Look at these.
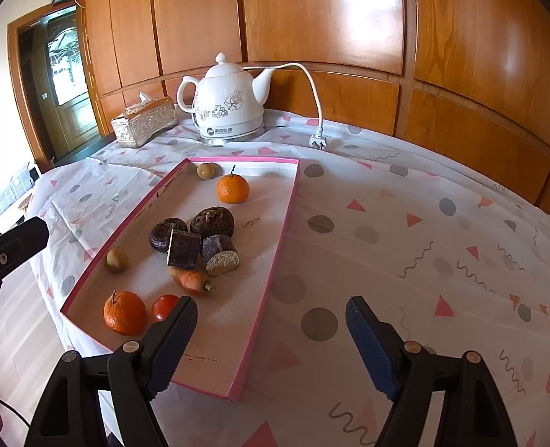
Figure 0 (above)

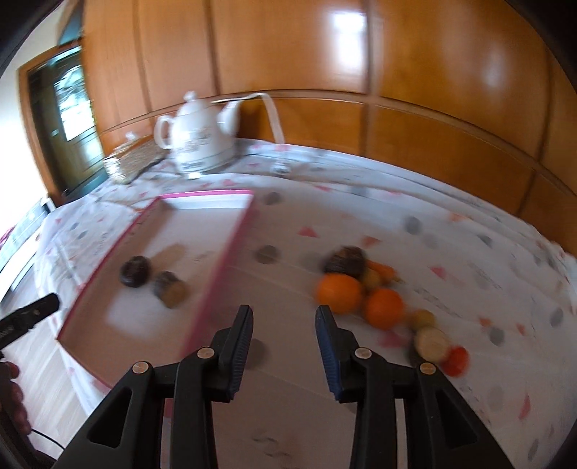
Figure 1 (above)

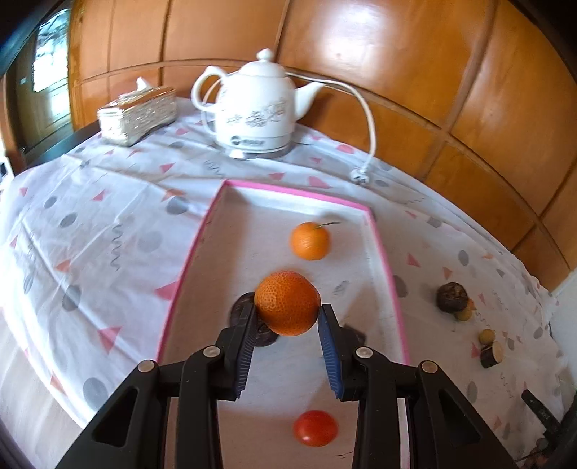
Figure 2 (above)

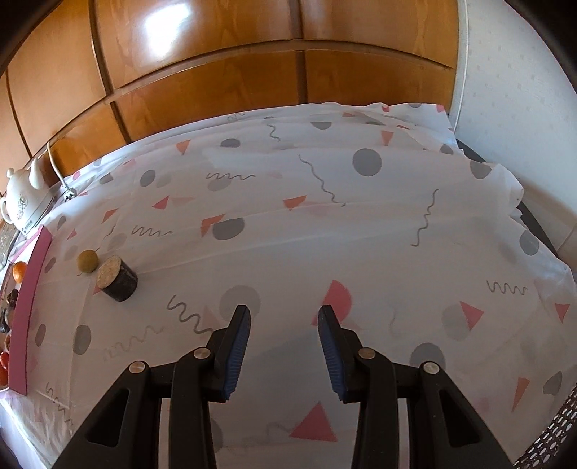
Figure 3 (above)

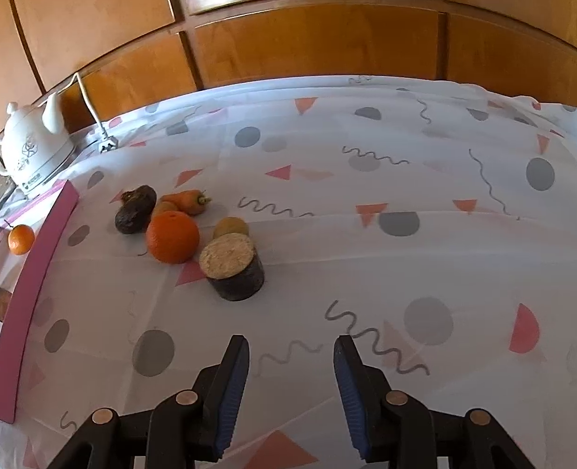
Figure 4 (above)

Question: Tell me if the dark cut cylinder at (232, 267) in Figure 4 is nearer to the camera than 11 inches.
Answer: yep

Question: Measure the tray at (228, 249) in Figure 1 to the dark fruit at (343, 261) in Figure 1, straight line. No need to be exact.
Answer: 5 inches

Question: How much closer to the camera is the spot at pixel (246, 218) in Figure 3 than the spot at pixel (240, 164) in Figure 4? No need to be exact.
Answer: 3 inches

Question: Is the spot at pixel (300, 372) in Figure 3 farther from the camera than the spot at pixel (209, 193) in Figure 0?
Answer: nope

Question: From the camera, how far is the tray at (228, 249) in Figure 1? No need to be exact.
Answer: 9 inches

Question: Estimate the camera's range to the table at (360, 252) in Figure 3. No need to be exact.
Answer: 7 inches

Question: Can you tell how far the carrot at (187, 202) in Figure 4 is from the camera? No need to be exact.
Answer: 9 inches

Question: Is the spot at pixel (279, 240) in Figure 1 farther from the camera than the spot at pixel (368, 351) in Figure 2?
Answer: yep

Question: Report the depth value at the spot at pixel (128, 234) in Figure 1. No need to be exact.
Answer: 11 inches

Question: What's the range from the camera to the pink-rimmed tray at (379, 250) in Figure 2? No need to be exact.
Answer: 9 inches

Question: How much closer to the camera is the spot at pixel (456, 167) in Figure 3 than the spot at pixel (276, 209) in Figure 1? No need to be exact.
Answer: 6 inches

